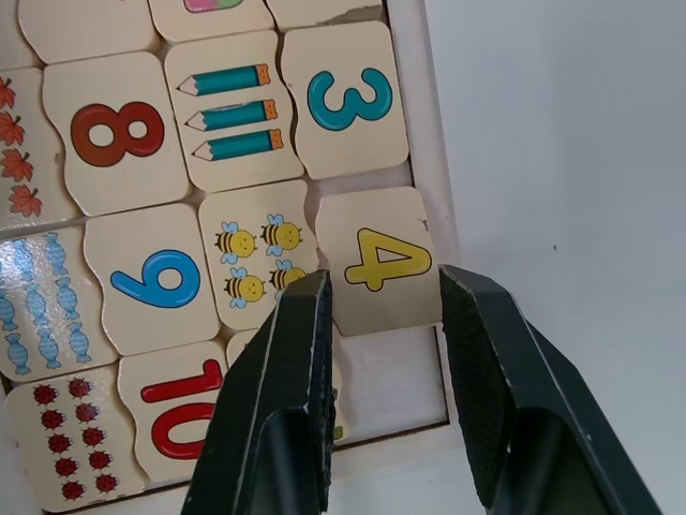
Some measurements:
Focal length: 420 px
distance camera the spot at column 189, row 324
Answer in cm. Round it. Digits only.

11

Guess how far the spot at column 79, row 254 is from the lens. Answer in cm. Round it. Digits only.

10

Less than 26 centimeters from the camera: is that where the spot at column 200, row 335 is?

yes

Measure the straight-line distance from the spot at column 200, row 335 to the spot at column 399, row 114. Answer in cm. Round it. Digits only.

8

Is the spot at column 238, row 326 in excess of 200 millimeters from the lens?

no

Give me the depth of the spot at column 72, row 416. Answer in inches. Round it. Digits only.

4

